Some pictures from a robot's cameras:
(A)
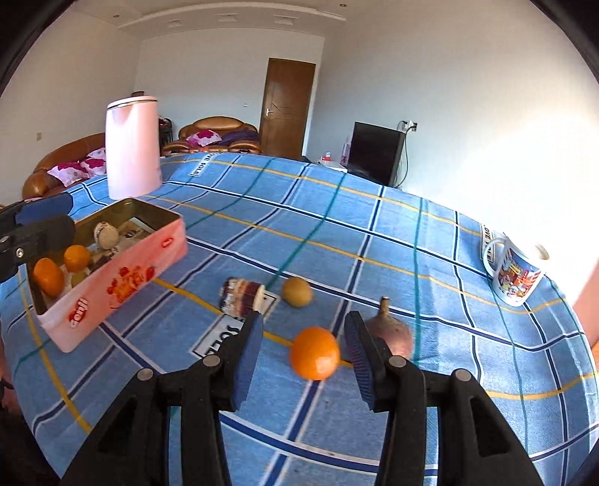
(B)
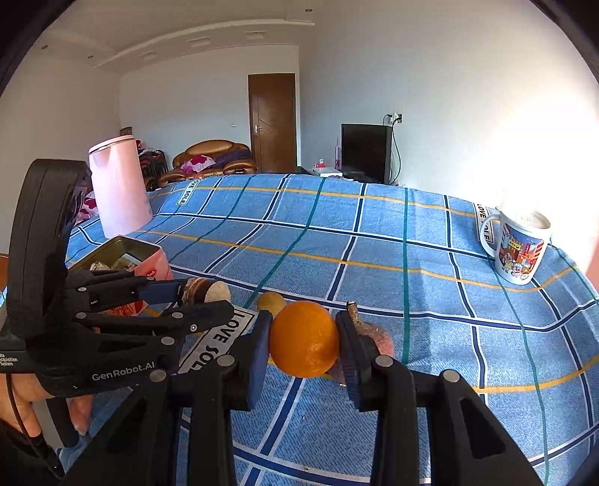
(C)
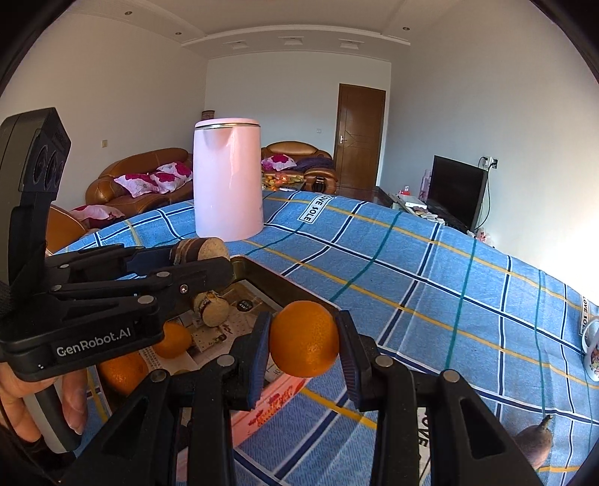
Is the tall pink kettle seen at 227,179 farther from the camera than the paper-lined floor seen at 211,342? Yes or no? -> yes
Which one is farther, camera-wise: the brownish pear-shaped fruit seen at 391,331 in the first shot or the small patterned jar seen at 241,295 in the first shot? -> The small patterned jar is deeper.
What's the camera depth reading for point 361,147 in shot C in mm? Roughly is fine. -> I'd estimate 3867 mm.
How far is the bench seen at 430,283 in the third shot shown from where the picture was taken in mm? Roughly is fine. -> 302 mm from the camera.
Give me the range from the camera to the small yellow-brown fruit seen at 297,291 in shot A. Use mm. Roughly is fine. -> About 205 mm.
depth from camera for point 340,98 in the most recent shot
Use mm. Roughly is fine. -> Around 3415 mm.
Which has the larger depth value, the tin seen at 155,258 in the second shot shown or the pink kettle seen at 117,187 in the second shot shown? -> The farther one is the pink kettle.
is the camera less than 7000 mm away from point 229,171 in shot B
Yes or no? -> yes
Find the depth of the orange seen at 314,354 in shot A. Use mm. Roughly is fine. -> Somewhere near 143 mm.
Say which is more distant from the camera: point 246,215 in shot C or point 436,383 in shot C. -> Probably point 246,215 in shot C.
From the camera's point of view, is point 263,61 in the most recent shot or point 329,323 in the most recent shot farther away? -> Point 263,61 in the most recent shot is further.
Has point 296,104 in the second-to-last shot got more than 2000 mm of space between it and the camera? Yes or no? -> yes
